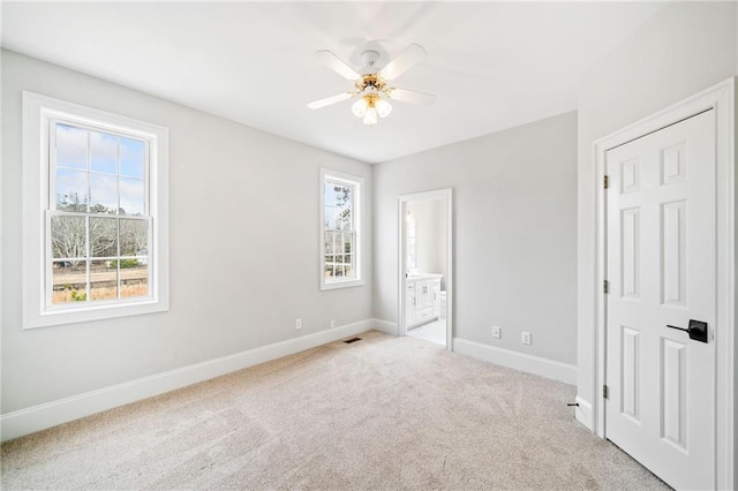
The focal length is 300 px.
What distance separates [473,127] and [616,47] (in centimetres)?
151

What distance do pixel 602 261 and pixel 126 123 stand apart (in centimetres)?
406

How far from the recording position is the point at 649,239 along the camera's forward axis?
1836 mm

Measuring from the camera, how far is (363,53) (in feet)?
6.68

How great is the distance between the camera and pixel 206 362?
3.15 metres

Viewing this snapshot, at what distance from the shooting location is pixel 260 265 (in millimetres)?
3631

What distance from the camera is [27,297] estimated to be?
7.22 ft

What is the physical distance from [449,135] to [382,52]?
6.51ft

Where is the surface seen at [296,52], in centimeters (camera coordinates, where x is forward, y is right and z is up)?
(215, -52, 138)

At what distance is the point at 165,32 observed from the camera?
197 cm

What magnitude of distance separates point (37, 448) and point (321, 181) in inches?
142

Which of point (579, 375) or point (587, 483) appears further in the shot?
point (579, 375)

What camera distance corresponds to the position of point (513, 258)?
3.50 meters

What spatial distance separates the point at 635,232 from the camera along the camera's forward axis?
195 centimetres

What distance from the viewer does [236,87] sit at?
8.66ft

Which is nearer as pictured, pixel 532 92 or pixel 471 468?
pixel 471 468

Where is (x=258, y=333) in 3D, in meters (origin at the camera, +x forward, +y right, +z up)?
(3.60, -1.32, -1.06)

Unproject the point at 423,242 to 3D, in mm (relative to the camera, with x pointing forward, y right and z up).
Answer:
(7109, 1298, 68)

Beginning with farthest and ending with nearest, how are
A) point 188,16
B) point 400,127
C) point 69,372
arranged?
1. point 400,127
2. point 69,372
3. point 188,16

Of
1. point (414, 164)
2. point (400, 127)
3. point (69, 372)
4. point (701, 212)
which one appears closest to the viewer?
point (701, 212)

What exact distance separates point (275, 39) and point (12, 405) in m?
3.18

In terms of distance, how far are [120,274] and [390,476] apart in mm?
2778

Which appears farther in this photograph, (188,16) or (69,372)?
(69,372)
